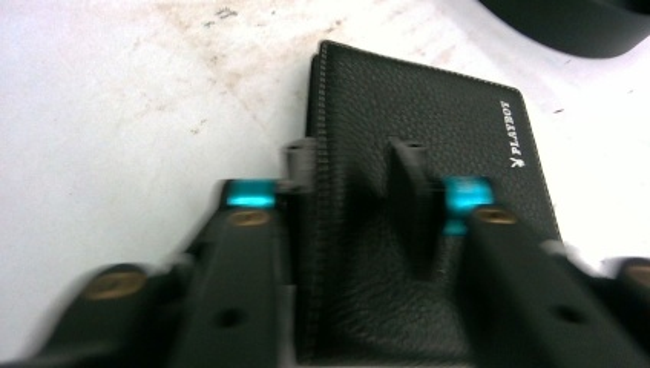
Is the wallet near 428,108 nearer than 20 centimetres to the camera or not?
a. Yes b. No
a. Yes
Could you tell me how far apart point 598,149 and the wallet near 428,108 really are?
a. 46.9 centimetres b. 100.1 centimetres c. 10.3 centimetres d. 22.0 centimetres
c. 10.3 centimetres
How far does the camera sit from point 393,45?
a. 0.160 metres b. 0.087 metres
a. 0.160 metres
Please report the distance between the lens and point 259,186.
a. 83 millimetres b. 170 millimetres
a. 83 millimetres
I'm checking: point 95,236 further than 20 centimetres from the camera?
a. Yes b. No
b. No
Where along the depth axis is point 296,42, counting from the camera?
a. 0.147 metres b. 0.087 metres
a. 0.147 metres
